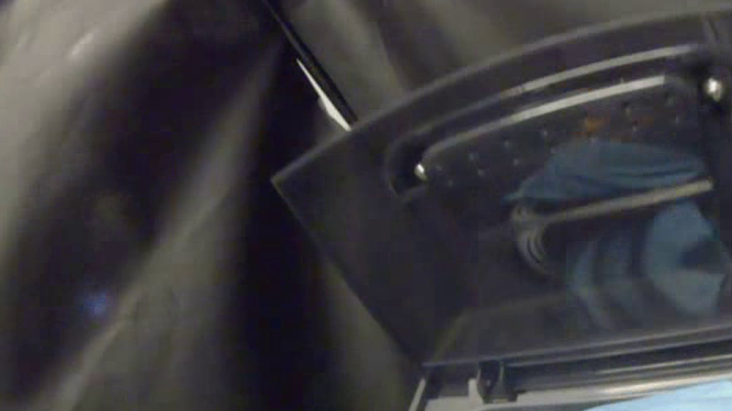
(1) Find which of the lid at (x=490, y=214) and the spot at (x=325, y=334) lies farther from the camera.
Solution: spot at (x=325, y=334)
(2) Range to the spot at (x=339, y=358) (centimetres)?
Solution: 41.2
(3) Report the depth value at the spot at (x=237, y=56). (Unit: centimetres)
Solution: 43.5
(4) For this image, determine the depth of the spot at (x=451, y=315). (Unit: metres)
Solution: 0.277
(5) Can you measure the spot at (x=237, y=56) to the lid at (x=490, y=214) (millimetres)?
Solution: 352
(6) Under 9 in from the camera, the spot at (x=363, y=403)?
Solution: nope
